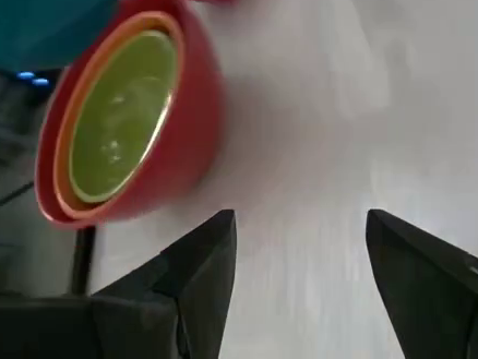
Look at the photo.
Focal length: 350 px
to line up with the gripper, the orange bowl at (69, 108) should go in the frame to the right.
With respect to the fingertips, the lime green bowl at (122, 114) shows up on the left side of the frame.
